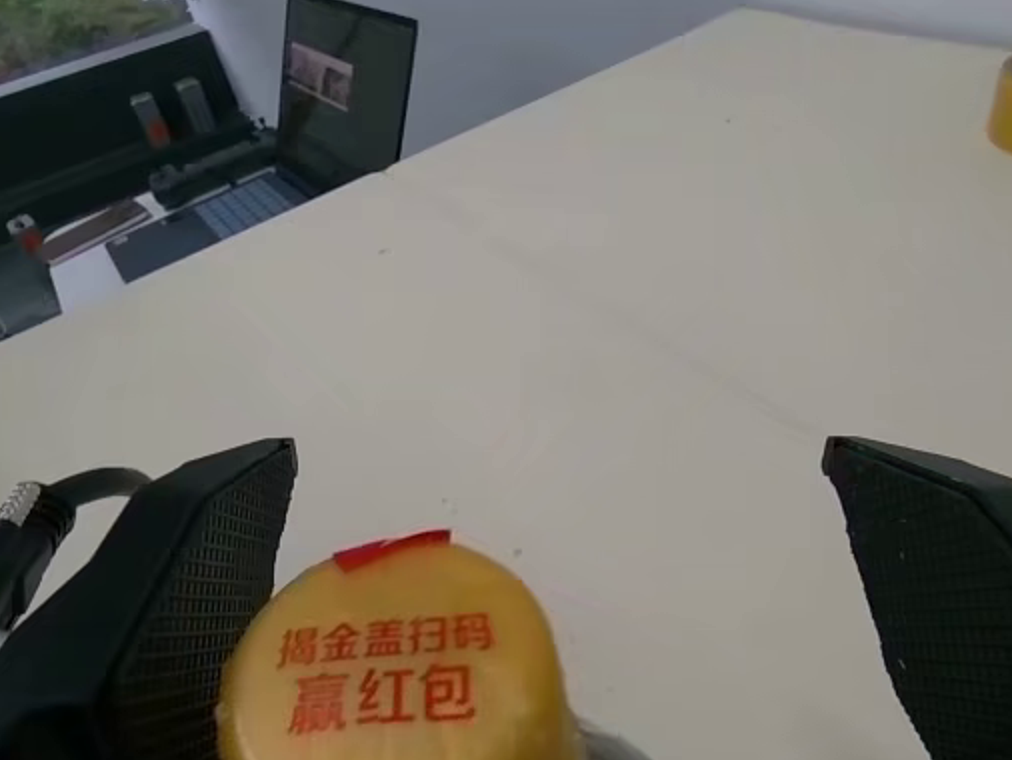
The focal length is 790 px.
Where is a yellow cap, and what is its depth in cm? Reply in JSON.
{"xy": [399, 733], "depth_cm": 6.1}
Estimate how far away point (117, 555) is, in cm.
7.0
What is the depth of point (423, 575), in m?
0.073
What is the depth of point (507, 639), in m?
0.067
